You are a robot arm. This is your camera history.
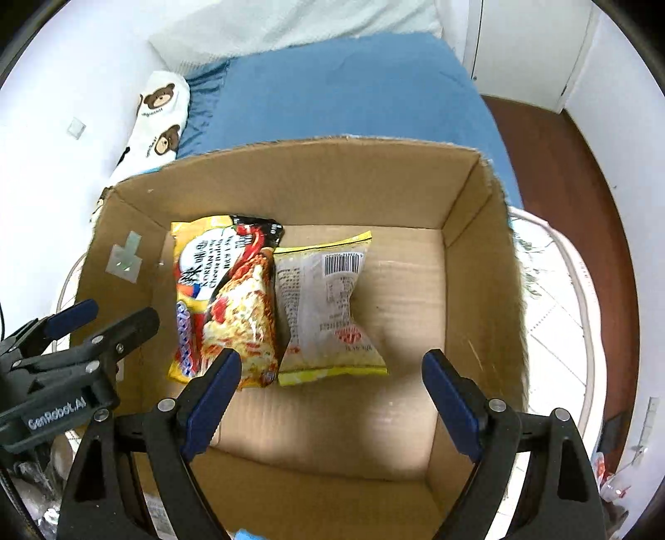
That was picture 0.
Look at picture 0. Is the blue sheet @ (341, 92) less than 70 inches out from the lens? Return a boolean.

True

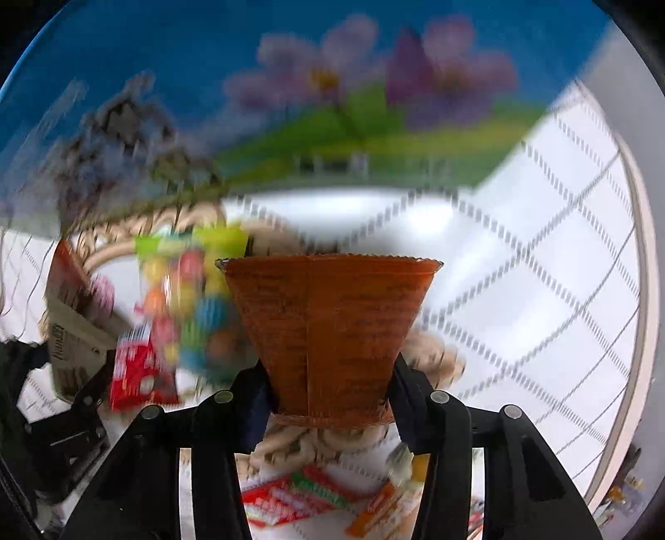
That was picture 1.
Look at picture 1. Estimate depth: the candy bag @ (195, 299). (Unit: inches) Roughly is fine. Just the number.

4

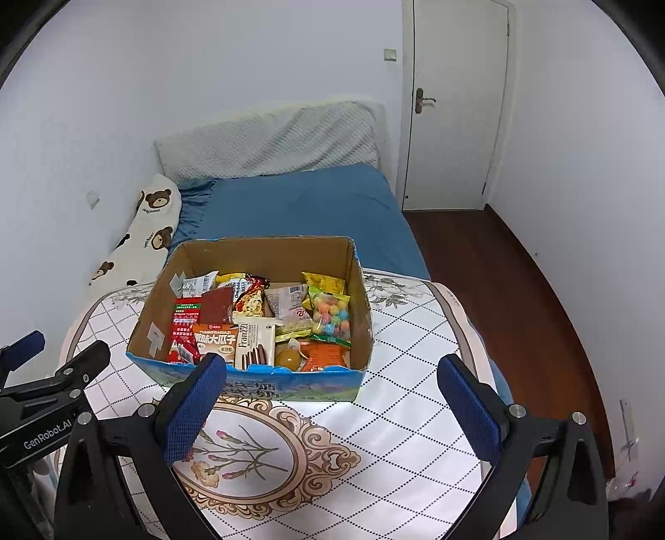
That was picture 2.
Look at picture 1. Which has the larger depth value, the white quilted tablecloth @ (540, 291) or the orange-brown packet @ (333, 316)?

white quilted tablecloth

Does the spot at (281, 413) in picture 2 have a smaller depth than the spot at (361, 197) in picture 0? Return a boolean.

False

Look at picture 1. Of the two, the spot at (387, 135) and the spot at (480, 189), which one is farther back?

spot at (480, 189)

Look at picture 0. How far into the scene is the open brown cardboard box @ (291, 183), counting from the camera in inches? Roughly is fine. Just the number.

7

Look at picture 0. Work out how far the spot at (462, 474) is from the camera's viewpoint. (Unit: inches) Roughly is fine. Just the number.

5

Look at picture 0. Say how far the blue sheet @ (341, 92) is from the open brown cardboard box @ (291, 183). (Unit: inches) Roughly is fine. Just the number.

31

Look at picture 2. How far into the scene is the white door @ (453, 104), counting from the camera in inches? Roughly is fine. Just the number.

52

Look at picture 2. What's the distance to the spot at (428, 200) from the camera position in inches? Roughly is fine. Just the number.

77

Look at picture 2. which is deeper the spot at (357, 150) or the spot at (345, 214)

spot at (357, 150)

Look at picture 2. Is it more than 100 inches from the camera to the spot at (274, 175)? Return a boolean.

False

